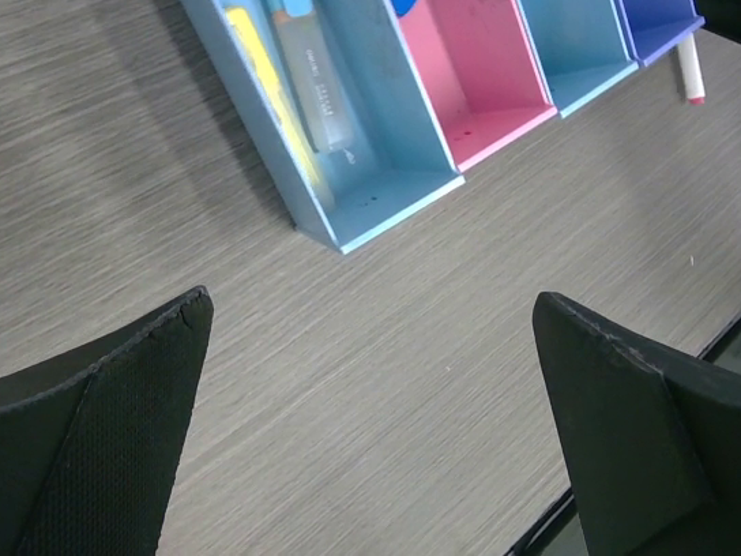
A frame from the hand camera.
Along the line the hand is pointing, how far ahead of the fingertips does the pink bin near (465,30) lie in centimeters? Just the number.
21.6
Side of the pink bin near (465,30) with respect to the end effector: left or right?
right
